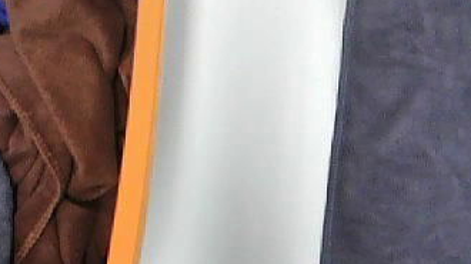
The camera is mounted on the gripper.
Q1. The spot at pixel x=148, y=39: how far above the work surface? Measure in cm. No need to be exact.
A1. about 19cm

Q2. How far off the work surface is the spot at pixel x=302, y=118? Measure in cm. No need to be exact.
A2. about 0cm

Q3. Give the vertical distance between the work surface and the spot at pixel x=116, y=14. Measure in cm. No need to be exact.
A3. about 8cm

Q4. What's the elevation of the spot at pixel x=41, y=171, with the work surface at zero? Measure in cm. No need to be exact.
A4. about 7cm

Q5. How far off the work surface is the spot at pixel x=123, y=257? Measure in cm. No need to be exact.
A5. about 19cm

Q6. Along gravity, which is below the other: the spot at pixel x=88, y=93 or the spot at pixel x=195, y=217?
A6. the spot at pixel x=195, y=217

